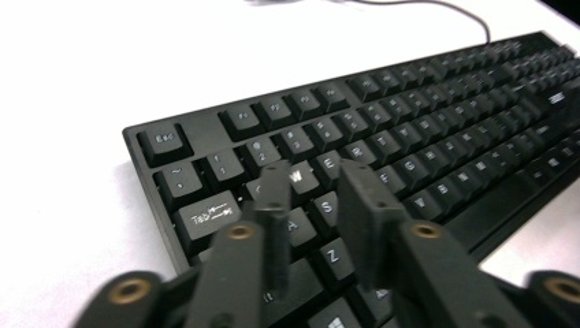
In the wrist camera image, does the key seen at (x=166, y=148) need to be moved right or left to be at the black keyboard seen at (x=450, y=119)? Right.
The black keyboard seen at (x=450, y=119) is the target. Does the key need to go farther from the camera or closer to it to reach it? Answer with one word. Farther.
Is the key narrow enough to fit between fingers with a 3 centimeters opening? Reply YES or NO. YES.
